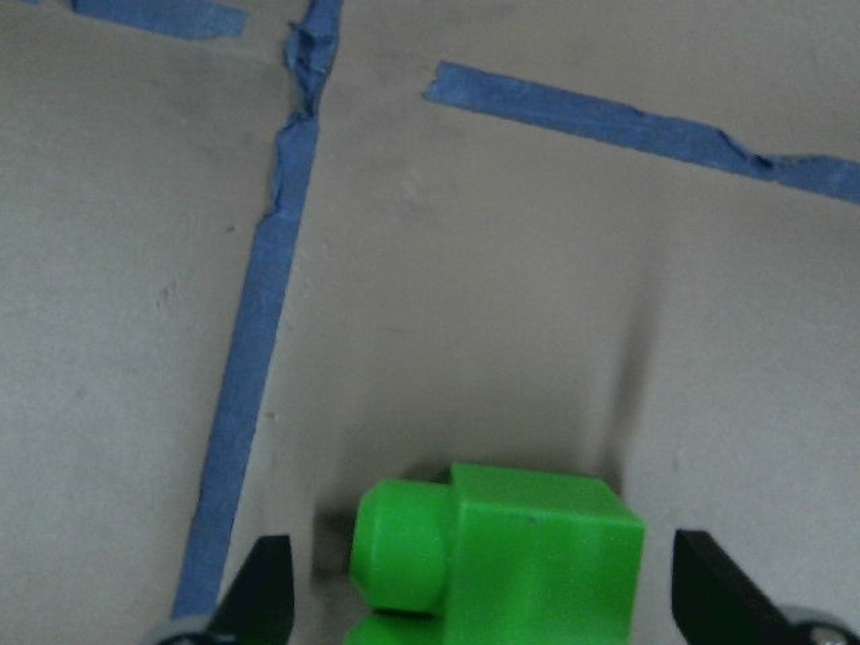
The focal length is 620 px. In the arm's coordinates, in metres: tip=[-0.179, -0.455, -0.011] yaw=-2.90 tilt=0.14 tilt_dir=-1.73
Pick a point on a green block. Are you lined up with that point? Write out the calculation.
Green block: at (500, 556)
Going straight down, the gripper lands at: (478, 547)
Error right in the image ~ -0.001 m
Error up in the image ~ 0.010 m
Image right, in the arm's axes = (cos(yaw), sin(yaw)) = (cos(-2.90), sin(-2.90)) = (-0.971, -0.239)
Image up, in the arm's axes = (-sin(yaw), cos(yaw)) = (0.239, -0.971)
Move = error right * image right + error up * image up = -0.001 * (-0.971, -0.239) + 0.010 * (0.239, -0.971) = (0.003, -0.009) m
Target = tip + move = (-0.179, -0.455) + (0.003, -0.009) = (-0.176, -0.464) m
Distance to move = sqrt(0.003**2 + (-0.009)**2) = 0.009 m
Lined up (within 0.02 m)? 0.009 < 0.02, so yes
